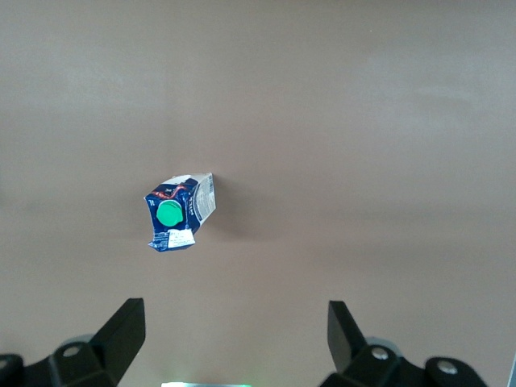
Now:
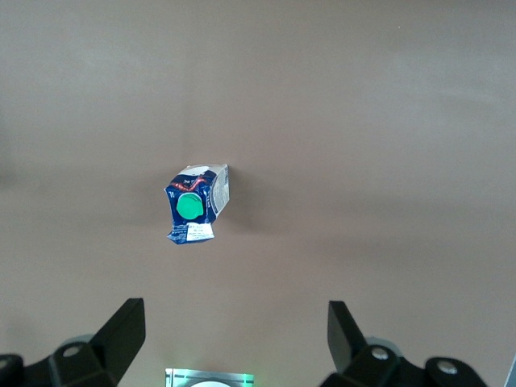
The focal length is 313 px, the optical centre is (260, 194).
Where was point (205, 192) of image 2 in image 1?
[185, 198]
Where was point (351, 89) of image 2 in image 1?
[329, 92]
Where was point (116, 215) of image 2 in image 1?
[105, 229]
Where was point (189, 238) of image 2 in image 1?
[170, 245]
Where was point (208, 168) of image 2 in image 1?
[190, 177]
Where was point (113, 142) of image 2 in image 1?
[98, 156]
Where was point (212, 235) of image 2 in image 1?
[193, 241]
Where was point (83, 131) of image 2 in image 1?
[69, 147]
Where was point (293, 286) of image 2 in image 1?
[285, 292]
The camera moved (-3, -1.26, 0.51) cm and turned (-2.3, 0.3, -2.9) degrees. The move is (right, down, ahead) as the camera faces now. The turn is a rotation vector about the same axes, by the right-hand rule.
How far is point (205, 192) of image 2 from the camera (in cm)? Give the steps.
In image 1: (185, 198)
Lens distortion: small
Corrected for the turn = (185, 198) rotated by (2.3, -0.3, 2.9) degrees = (183, 182)
Parallax in x = 183 - 205 = -22 px
Pixels from centre = 183 - 260 = -77 px
Depth = (focal length · move right - pixels from centre · move ahead) / parallax = (313 · (-3) - (-77) · 0.51) / (-22) = (-939 - (-39.27)) / (-22) = -899.73 / (-22) = 40.9 cm
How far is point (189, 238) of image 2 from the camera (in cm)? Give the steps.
In image 1: (170, 245)
Lens distortion: small
Corrected for the turn = (170, 245) rotated by (2.3, -0.3, 2.9) degrees = (167, 228)
Parallax in x = 167 - 189 = -22 px
Pixels from centre = 167 - 260 = -93 px
Depth = (focal length · move right - pixels from centre · move ahead) / parallax = (313 · (-3) - (-93) · 0.51) / (-22) = (-939 - (-47.43)) / (-22) = -891.57 / (-22) = 40.5 cm
